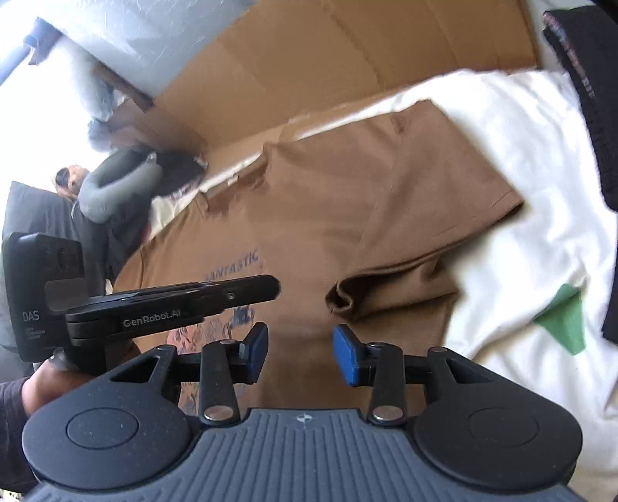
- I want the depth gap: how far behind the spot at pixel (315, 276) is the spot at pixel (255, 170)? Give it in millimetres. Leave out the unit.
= 169
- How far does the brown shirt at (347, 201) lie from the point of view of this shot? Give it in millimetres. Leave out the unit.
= 280
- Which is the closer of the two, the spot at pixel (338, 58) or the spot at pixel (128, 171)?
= spot at pixel (338, 58)
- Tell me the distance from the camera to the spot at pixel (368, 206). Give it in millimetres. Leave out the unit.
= 259
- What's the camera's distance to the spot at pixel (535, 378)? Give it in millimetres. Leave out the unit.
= 122
